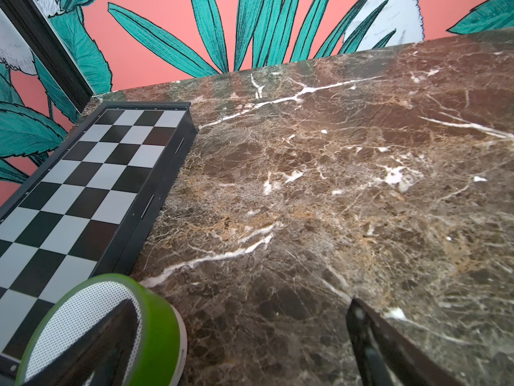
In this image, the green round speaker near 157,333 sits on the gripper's left.
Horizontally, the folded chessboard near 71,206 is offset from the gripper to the left.
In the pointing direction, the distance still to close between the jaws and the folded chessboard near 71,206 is 95mm.
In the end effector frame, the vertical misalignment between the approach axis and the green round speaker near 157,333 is 12mm down.
